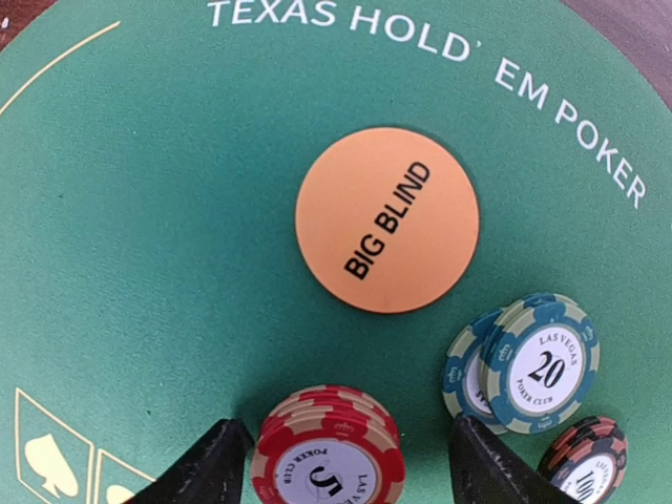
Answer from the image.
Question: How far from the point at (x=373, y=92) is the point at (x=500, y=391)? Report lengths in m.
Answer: About 0.09 metres apart.

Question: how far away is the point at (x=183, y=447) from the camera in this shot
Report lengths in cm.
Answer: The point at (x=183, y=447) sits about 9 centimetres away.

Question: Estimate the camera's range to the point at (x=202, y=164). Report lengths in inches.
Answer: Roughly 4 inches.

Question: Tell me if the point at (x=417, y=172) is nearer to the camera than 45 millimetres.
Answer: No.

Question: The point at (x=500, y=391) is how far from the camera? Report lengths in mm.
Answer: Close to 84 millimetres.

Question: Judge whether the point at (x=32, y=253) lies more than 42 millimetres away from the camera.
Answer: Yes.

